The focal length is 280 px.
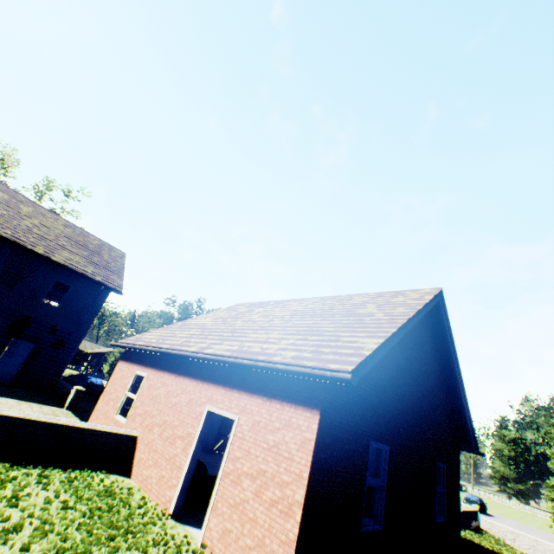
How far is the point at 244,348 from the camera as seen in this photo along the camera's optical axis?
716 cm

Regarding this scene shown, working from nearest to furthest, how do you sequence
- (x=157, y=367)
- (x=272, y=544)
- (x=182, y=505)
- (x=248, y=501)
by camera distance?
(x=272, y=544) → (x=248, y=501) → (x=182, y=505) → (x=157, y=367)

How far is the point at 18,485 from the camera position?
16.9 ft

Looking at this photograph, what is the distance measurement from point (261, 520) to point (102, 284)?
60.3 feet

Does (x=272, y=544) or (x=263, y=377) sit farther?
(x=263, y=377)

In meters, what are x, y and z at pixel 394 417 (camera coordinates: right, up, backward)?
(2.99, -3.59, -7.06)

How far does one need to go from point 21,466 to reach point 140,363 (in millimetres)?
4489

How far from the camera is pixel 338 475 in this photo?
5039 millimetres

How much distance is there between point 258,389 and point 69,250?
761 inches

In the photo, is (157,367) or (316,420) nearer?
(316,420)

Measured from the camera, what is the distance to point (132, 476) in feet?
24.0

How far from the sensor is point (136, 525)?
4.94 metres

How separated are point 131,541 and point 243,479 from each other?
1.92 meters

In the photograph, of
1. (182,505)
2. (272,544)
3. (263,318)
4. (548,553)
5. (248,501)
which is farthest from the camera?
(548,553)

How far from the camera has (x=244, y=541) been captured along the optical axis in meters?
4.59

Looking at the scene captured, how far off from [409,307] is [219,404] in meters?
5.76

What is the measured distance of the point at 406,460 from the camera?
7301 mm

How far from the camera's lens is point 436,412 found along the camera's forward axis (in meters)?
9.61

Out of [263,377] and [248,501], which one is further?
[263,377]

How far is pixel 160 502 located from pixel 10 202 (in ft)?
71.7

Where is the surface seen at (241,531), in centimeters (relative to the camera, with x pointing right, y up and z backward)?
(-61, -432, -471)

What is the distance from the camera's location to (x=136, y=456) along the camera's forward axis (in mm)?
7656

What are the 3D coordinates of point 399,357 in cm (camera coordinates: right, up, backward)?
(343, -224, -777)
